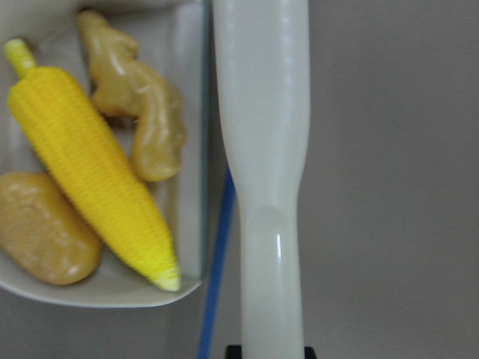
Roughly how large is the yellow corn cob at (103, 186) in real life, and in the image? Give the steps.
True span: about 21.8 cm
Edges: (6, 43), (175, 290)
Apparent span = sqrt((175 - 6)^2 + (290 - 43)^2) = 299 px
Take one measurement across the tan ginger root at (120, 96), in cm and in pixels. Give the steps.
True span: about 5.2 cm
Edges: (99, 110), (158, 74)
Apparent span = sqrt((158 - 99)^2 + (110 - 74)^2) = 69 px
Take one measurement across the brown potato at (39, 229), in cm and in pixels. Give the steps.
True span: about 5.6 cm
Edges: (8, 254), (71, 204)
Apparent span = sqrt((71 - 8)^2 + (254 - 204)^2) = 80 px
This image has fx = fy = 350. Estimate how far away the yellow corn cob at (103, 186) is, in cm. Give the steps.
Depth = focal length * true span / apparent span = 350 * 21.8 / 299 = 25.5 cm
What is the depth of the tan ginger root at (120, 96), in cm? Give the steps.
Depth = focal length * true span / apparent span = 350 * 5.2 / 69 = 26.4 cm
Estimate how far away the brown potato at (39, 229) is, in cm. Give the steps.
Depth = focal length * true span / apparent span = 350 * 5.6 / 80 = 24.5 cm
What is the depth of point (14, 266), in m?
0.26
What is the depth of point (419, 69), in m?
0.25
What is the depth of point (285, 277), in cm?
13.4
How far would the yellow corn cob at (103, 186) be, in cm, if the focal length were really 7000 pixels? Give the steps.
Depth = focal length * true span / apparent span = 7000 * 21.8 / 299 = 510.4 cm
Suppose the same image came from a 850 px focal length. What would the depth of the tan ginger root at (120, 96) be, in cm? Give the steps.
Depth = focal length * true span / apparent span = 850 * 5.2 / 69 = 64.1 cm
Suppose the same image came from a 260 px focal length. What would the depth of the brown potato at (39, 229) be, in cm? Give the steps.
Depth = focal length * true span / apparent span = 260 * 5.6 / 80 = 18.2 cm
